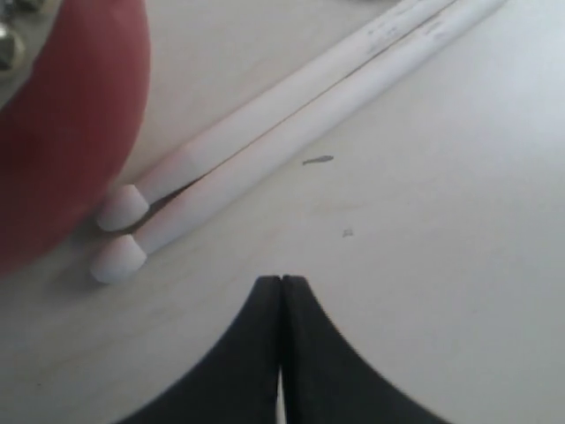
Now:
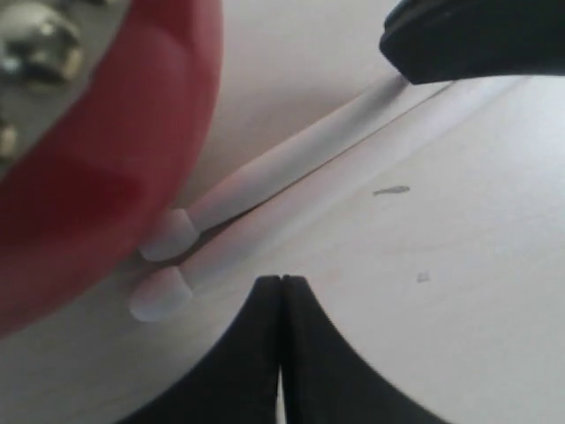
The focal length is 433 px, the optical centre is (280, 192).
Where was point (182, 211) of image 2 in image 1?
[132, 186]
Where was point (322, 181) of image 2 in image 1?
[257, 154]
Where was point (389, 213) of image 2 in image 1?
[317, 178]
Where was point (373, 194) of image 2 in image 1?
[302, 164]
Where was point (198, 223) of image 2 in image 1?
[147, 196]
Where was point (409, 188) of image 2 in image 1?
[333, 157]
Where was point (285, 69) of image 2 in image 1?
[219, 56]
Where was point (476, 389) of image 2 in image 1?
[396, 321]
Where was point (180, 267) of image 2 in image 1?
[134, 235]
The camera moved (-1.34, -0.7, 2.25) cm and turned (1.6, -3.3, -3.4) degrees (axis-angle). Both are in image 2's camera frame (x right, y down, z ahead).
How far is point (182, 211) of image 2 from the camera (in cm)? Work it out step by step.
Match in image 1: (132, 186)
Lens distortion: small
With the camera's turn undone = (132, 186) rotated by (-1.6, 3.3, 3.4) degrees = (160, 190)
Disparity in x = 160 - 182 = -22 px
Pixels from centre = 160 - 280 = -120 px
Depth = (focal length × move right - pixels from centre × move ahead) / disparity = (433 × (-1.34) - (-120) × 2.25) / (-22) = (-580.22 - (-270)) / (-22) = -310.22 / (-22) = 14.1 cm
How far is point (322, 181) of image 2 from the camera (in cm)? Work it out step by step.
Match in image 1: (257, 154)
Lens distortion: small
With the camera's turn undone = (257, 154) rotated by (-1.6, 3.3, 3.4) degrees = (284, 166)
Disparity in x = 284 - 322 = -38 px
Pixels from centre = 284 - 280 = 4 px
Depth = (focal length × move right - pixels from centre × move ahead) / disparity = (433 × (-1.34) - 4 × 2.25) / (-38) = (-580.22 - 9) / (-38) = -589.22 / (-38) = 15.5 cm
